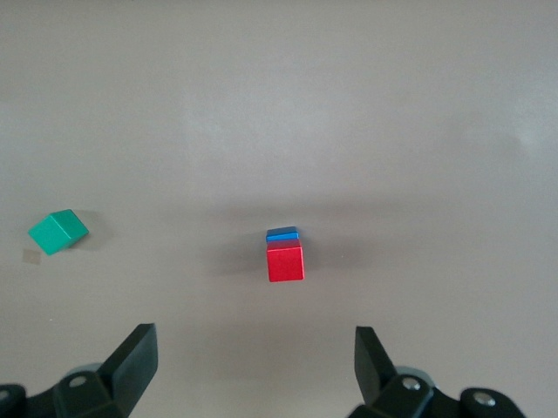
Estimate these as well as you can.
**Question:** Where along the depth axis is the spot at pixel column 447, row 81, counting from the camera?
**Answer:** around 20.9 inches

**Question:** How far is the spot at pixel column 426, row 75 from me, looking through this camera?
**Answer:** around 20.8 inches

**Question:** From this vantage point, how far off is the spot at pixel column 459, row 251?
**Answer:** around 22.5 inches

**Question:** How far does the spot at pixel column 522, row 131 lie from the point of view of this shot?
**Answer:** around 21.4 inches

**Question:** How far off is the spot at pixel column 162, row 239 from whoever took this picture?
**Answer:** around 22.3 inches

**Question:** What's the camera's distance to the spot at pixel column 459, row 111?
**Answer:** around 21.1 inches

